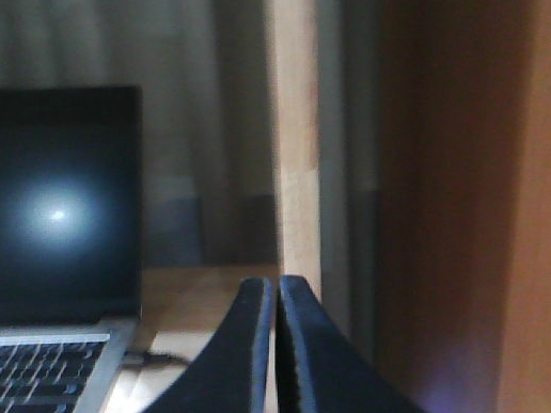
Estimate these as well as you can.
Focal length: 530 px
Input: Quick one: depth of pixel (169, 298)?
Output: 21.3 in or so.
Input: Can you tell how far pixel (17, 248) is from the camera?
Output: Somewhere near 19.2 in.
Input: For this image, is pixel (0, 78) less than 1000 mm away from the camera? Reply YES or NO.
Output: YES
